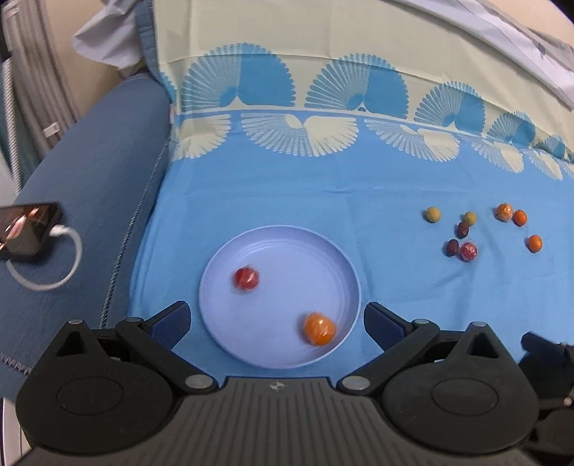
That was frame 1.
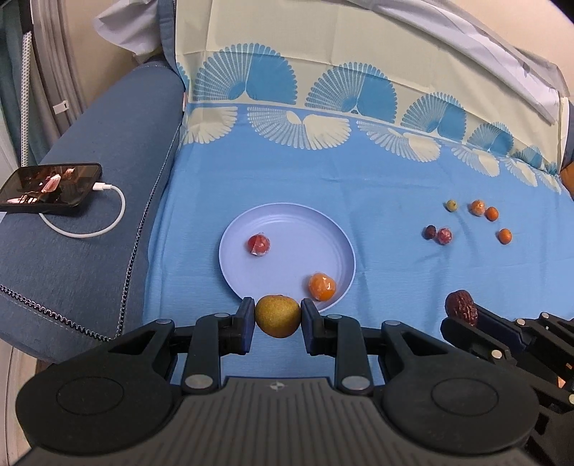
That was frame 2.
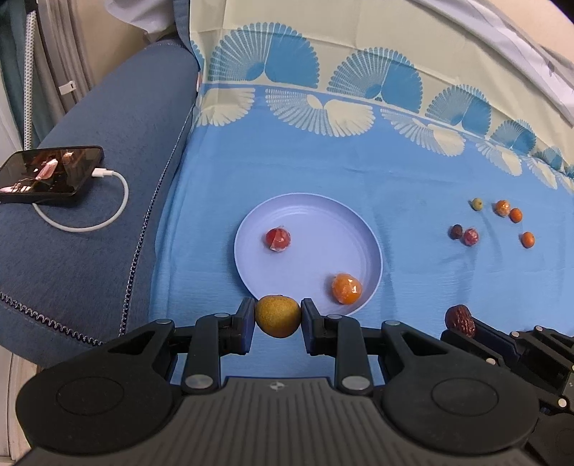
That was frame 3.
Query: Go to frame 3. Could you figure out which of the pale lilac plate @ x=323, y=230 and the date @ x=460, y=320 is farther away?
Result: the pale lilac plate
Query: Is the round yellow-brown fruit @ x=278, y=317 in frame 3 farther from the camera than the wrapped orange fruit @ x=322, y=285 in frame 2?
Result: no
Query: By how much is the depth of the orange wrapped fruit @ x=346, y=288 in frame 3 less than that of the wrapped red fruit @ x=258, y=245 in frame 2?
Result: 2.8 inches
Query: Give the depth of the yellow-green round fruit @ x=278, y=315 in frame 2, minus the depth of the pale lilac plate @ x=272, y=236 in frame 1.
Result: -9.8 inches
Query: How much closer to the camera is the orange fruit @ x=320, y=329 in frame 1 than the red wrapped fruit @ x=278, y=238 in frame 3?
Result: 2.6 inches
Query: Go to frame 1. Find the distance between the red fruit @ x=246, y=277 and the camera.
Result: 13.1 inches
